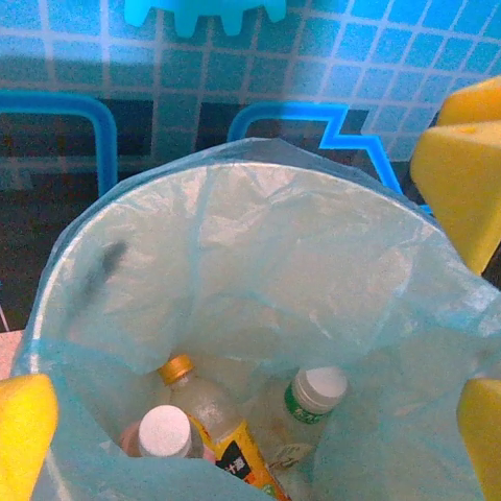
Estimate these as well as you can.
[request] If the robot's other arm moved the labelled bottle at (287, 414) into line with this gripper, toward which side of the image would it move it?
A: left
B: right
[reply] A
[request] To reach the labelled bottle in this image, which way should the light-blue bag at (255, 256) go vertically?
A: up
B: down
[reply] B
